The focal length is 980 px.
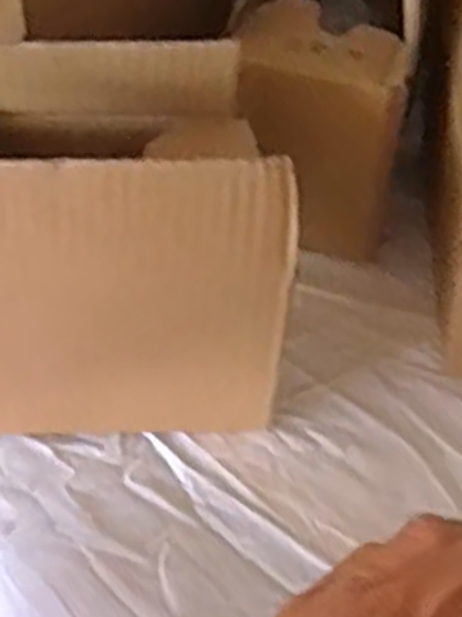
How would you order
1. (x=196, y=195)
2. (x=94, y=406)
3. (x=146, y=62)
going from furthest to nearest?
(x=94, y=406)
(x=146, y=62)
(x=196, y=195)

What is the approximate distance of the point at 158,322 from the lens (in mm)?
396

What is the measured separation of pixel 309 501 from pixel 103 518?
9.4 centimetres

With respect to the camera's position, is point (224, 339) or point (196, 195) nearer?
point (196, 195)

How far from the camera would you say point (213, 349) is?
41.2 cm

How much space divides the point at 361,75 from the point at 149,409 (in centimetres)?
18.3

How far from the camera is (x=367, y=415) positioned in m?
0.48

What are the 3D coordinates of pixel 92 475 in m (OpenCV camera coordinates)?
(-0.065, 0.078, 0.451)

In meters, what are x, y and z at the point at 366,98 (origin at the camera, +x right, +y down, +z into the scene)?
(0.063, -0.097, 0.466)

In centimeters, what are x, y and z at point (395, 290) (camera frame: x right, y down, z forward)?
(8.9, -1.0, 53.6)

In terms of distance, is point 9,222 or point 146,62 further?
point 146,62

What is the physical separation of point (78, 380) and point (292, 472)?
0.11 metres

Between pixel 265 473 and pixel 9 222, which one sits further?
pixel 265 473

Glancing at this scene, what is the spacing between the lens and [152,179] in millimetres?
346

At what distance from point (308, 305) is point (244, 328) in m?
0.13

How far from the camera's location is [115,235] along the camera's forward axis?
360mm

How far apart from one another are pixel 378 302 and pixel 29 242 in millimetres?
232

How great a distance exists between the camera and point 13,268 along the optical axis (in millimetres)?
369

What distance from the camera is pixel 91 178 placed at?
346mm

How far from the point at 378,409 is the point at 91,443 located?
0.14 meters

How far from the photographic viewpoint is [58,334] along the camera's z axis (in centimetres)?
40.3

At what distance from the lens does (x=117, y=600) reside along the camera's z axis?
16.34 inches

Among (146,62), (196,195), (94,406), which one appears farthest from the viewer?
(94,406)
